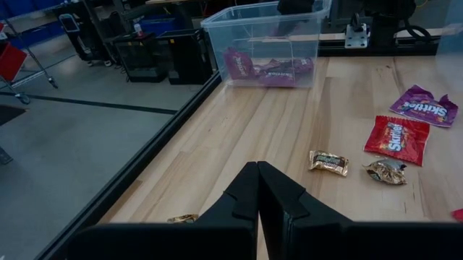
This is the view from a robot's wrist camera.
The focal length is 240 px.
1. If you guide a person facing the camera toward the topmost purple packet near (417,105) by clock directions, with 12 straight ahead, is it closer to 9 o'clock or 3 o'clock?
9 o'clock
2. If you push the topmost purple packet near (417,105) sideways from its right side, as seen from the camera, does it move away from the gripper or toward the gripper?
toward the gripper
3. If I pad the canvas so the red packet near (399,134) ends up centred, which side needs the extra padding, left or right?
right
